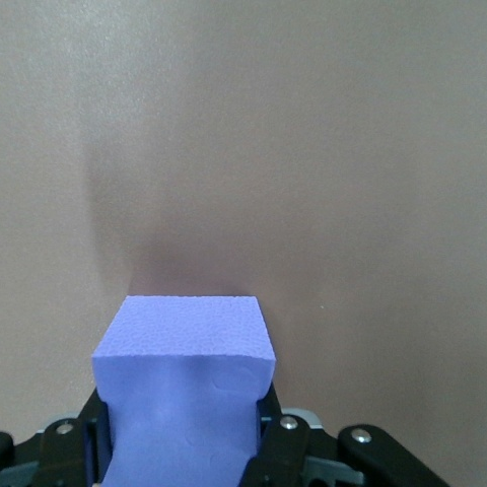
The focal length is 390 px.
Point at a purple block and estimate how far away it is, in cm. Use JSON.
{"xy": [184, 365], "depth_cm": 12.6}
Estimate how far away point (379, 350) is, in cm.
19.3
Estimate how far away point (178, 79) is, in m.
0.167
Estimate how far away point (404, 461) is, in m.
0.095
